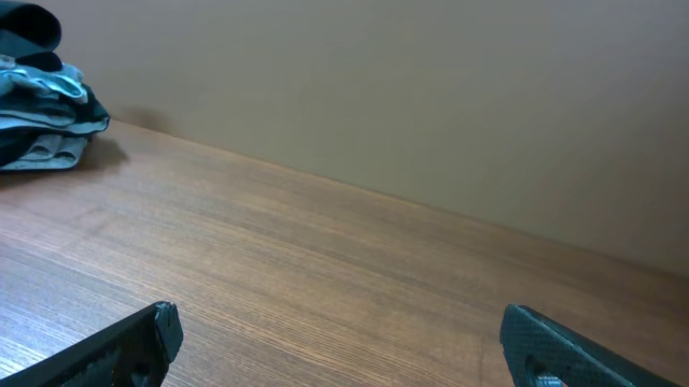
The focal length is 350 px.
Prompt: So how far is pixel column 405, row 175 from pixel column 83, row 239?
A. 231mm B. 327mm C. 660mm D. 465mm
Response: D

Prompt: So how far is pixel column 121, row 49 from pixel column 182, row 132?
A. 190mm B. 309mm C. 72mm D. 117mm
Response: A

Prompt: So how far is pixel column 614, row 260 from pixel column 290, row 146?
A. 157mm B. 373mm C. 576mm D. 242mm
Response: C

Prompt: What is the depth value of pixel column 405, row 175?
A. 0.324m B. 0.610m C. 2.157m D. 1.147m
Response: B

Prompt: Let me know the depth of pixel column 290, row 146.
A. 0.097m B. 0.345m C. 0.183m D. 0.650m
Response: D

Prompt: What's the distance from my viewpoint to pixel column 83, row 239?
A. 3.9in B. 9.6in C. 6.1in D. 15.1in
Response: D

